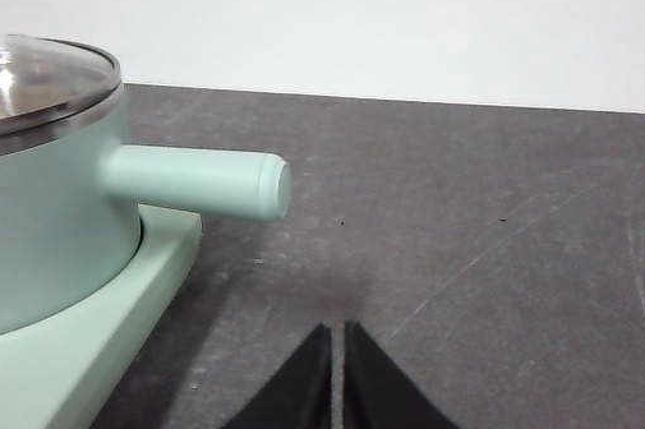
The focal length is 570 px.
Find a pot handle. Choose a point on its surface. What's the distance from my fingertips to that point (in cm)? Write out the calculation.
Where the fingertips would meet: pixel (339, 343), depth ≈ 12.3 cm
Pot handle: pixel (240, 184), depth ≈ 24.9 cm
Forward = object depth - fingertip depth = 24.9 - 12.3 = 12.6 cm
Right of the fingertips ≈ -4.2 cm
Down from the fingertips ≈ -3.9 cm
Total distance = sqrt(forward^2 + right^2 + down^2) = sqrt(12.6^2 + (-4.2)^2 + (-3.9)^2) = 13.8 cm
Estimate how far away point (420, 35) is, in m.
0.684
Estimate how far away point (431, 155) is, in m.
0.572
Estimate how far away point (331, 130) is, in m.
0.623
